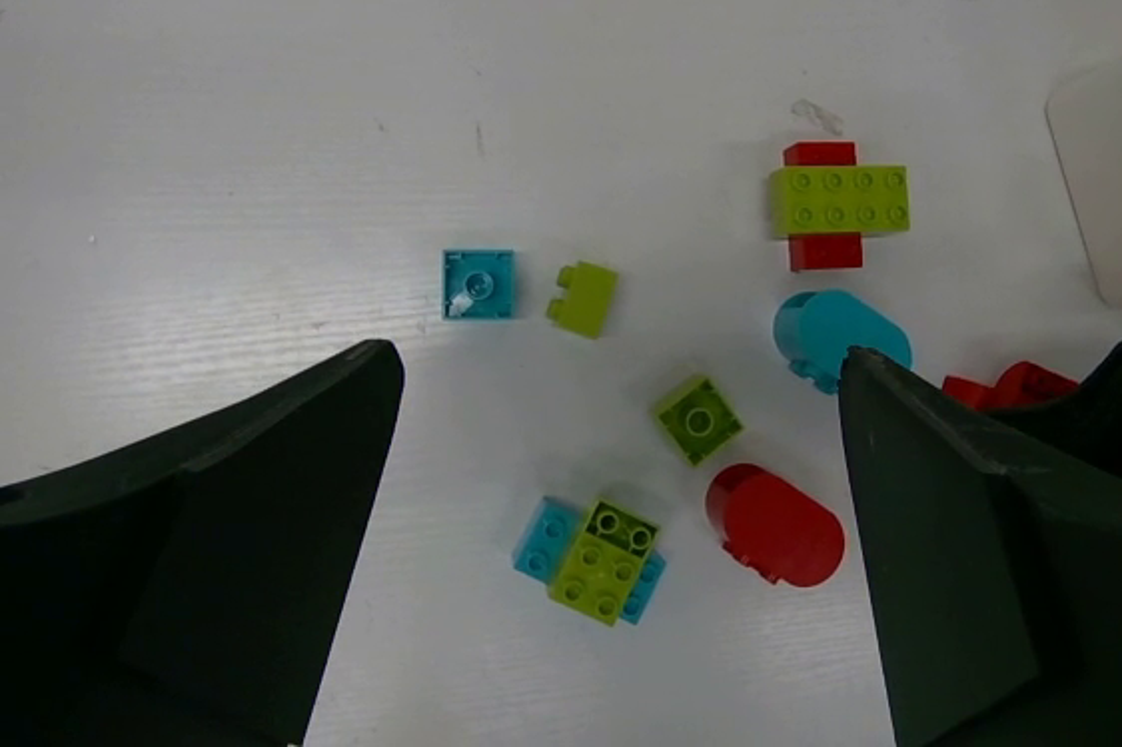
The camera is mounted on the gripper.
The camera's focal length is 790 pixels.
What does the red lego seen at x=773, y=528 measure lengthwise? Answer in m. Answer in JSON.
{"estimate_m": 0.069}
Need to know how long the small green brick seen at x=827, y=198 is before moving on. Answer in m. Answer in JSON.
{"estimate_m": 0.065}
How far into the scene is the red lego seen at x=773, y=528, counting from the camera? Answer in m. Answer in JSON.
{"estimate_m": 0.359}
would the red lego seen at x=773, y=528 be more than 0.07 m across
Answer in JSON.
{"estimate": false}
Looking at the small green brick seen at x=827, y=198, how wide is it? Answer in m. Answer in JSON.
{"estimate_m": 0.031}
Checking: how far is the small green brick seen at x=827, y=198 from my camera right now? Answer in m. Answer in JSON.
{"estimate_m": 0.368}
